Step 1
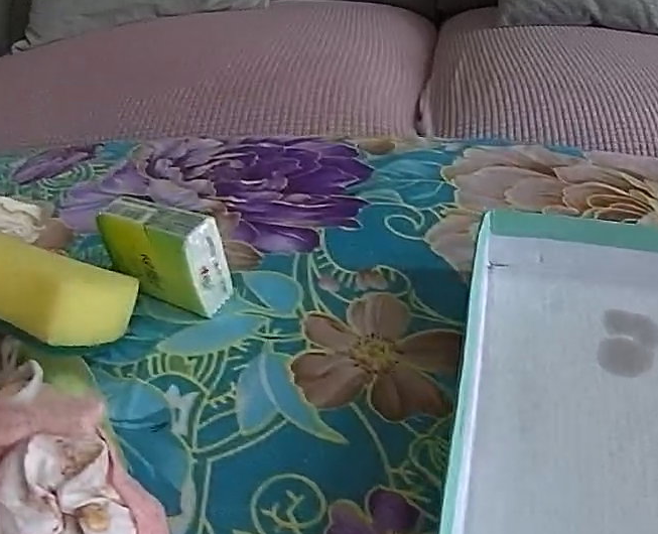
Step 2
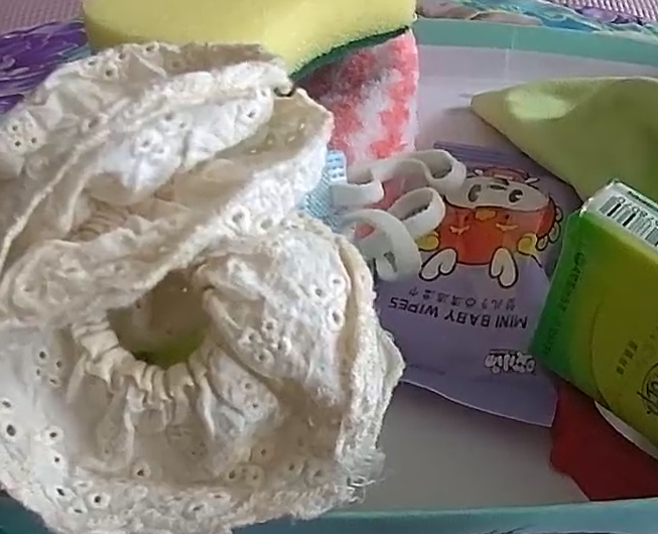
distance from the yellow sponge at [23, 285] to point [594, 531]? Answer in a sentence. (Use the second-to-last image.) The 3D distance between the yellow sponge at [23, 285] and point [594, 531] comes to 22.4 centimeters.
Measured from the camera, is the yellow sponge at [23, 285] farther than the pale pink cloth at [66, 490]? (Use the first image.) Yes
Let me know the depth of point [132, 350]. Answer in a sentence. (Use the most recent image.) The distance between the lens and point [132, 350] is 12.5 centimeters.
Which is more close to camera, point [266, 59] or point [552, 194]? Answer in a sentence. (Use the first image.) From the camera's viewpoint, the closer of point [266, 59] and point [552, 194] is point [552, 194].
